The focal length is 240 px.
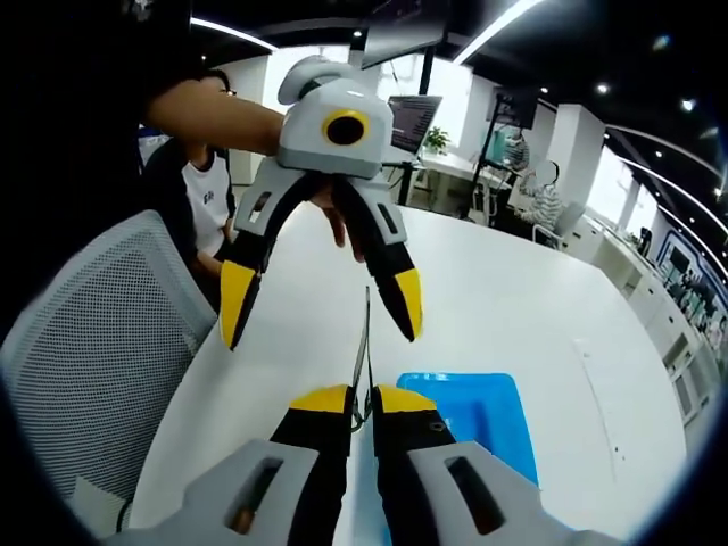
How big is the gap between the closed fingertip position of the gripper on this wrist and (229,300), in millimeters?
100

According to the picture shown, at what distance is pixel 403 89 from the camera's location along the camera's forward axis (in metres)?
2.922

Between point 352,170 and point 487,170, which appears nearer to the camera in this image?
point 352,170

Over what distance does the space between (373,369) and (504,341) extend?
20.3 centimetres

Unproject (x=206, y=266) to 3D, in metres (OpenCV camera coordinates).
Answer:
(-0.467, -0.033, 0.596)

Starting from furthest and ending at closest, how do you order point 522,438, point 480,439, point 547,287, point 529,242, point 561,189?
point 561,189, point 529,242, point 547,287, point 480,439, point 522,438

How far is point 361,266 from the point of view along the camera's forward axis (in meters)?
0.400

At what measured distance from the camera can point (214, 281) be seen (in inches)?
23.91

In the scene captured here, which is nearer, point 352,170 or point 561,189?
point 352,170

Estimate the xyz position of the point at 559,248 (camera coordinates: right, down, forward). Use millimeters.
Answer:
(1680, -257, 1585)

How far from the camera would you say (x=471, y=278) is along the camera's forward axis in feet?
1.389

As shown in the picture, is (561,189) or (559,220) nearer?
(559,220)

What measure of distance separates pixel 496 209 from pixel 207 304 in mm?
2411

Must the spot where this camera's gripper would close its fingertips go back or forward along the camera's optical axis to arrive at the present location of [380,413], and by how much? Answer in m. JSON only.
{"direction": "back", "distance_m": 0.043}

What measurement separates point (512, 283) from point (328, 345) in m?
0.392

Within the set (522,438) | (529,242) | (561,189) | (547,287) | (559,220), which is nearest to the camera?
(522,438)

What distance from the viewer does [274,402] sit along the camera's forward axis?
0.197 meters

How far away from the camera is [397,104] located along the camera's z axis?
2.484 ft

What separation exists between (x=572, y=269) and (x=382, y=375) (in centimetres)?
76.7

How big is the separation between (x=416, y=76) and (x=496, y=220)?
2.763m

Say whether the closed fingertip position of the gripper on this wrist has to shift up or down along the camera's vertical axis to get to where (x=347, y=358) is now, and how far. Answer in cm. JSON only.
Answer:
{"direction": "down", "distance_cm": 2.7}

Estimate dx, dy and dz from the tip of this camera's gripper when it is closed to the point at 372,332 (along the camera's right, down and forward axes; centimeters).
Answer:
(0.4, 0.5, 16.4)

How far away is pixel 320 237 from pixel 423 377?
0.343 meters

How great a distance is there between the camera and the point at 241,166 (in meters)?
2.721

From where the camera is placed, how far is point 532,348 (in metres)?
0.296

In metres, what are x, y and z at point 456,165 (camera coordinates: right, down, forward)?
(0.875, -1.085, 2.022)

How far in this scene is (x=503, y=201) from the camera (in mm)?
1985
